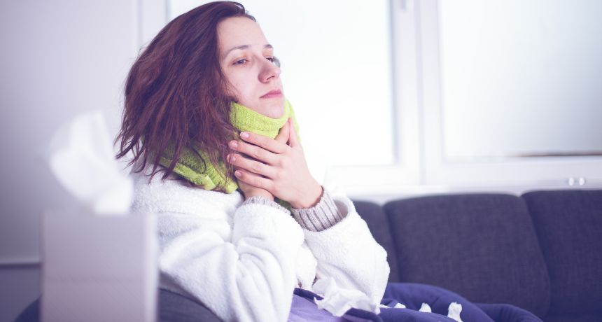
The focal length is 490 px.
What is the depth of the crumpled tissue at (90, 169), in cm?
53.5
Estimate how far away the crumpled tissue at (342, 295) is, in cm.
93.5
